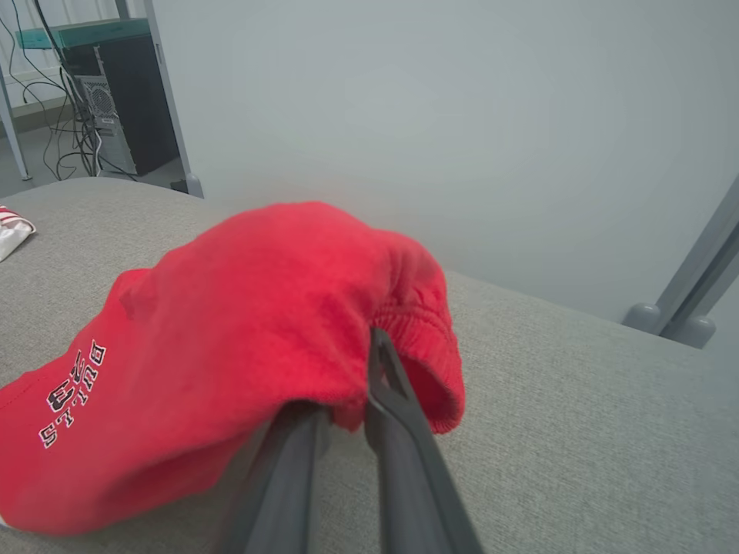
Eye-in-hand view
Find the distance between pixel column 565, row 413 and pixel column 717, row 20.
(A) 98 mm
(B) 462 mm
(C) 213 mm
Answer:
B
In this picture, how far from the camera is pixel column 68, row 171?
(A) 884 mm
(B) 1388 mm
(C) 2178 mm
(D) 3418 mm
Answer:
B
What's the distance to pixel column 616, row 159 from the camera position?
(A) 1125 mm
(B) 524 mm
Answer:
B
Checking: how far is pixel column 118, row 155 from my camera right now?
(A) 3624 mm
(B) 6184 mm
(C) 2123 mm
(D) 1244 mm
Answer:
D
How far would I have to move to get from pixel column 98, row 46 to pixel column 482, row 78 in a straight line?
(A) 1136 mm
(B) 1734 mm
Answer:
A
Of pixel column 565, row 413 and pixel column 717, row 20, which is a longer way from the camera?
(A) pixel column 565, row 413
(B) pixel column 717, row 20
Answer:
B
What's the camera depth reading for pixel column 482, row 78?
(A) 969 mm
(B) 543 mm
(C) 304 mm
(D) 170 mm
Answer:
B
